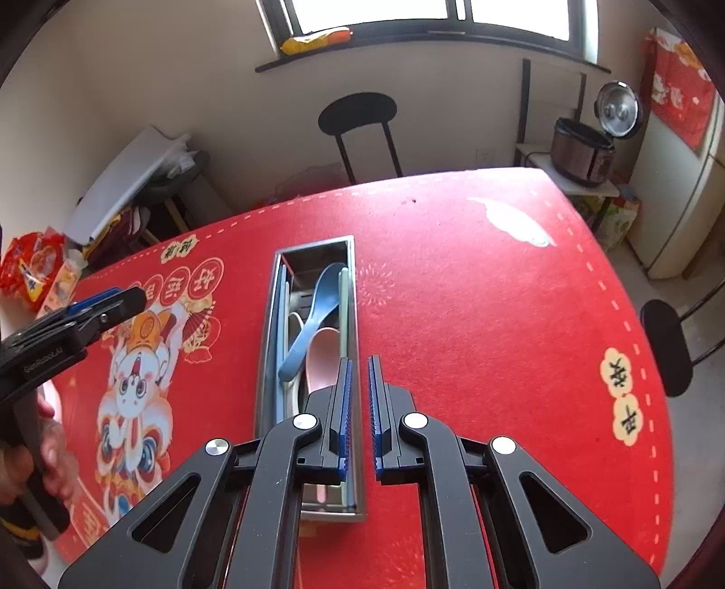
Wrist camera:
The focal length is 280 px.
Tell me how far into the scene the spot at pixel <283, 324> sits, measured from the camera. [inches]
About 11.2 in.

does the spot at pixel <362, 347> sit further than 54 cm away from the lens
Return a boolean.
False

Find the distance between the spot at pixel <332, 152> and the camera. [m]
Around 1.040 m.

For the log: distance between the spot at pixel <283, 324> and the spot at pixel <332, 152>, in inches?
I'd say 39.0 in.

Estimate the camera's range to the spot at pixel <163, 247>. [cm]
The depth is 47.8 cm.

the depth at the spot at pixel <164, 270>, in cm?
That's 43.2 cm.

